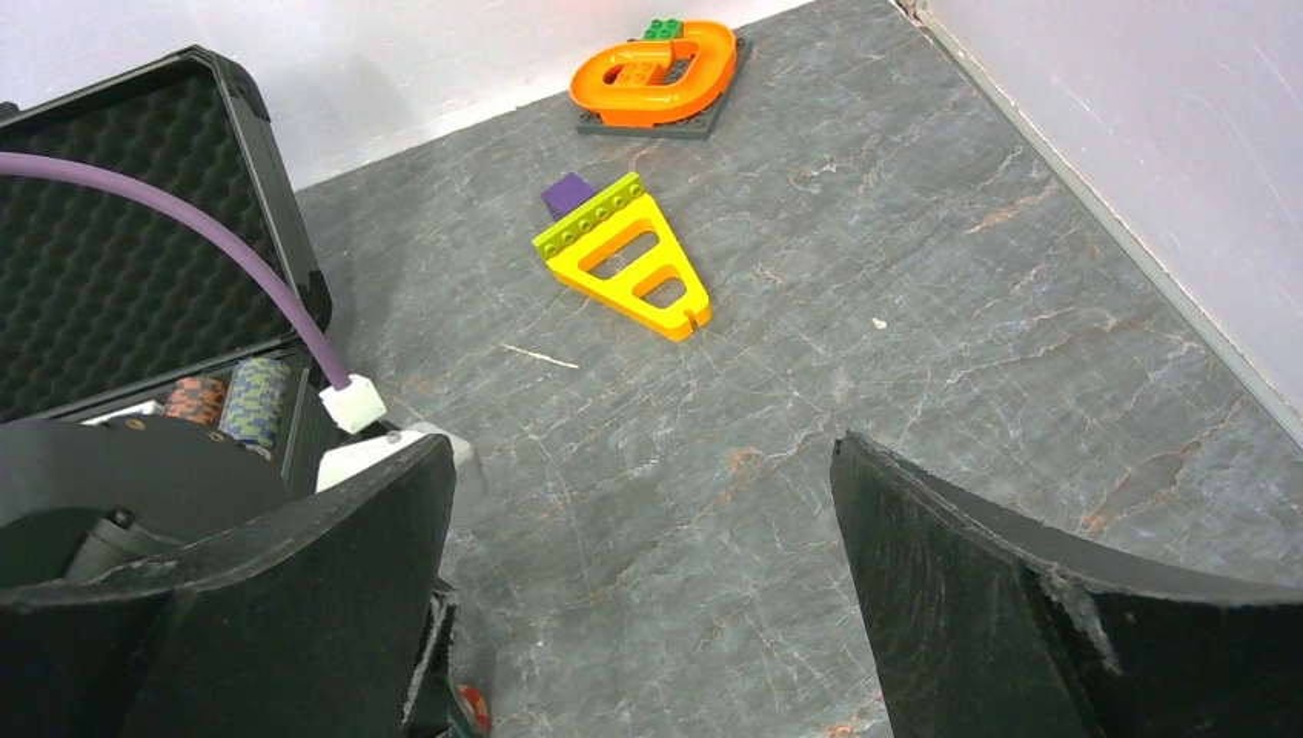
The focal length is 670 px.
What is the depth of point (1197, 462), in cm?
32.8
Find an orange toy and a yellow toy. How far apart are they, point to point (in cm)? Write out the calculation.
Orange toy: pixel (616, 88), depth ≈ 57.8 cm
Yellow toy: pixel (616, 216), depth ≈ 50.6 cm
Difference in the image plane ≈ 12.8 cm
Depth difference = 57.8 - 50.6 = 7.2 cm
Distance = √(difference in the image plane² + depth difference²) = √(12.8² + 7.2²) = 14.7 cm
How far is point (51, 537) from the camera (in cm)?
15.5
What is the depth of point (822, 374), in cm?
40.8
